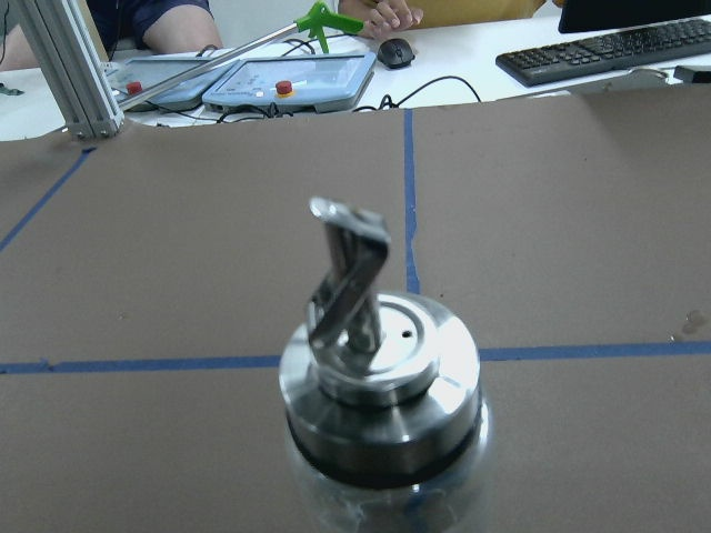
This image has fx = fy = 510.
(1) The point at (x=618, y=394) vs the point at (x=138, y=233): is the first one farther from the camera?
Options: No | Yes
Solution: No
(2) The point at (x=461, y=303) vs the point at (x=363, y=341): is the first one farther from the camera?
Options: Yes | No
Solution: Yes
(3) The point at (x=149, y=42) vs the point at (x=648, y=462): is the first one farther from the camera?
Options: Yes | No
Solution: Yes
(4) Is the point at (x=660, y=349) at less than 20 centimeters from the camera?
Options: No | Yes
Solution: No
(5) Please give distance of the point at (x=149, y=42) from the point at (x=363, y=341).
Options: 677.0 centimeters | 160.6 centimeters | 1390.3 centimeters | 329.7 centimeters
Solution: 160.6 centimeters
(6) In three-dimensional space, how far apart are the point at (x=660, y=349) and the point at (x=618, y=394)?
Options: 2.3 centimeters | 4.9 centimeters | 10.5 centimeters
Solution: 4.9 centimeters
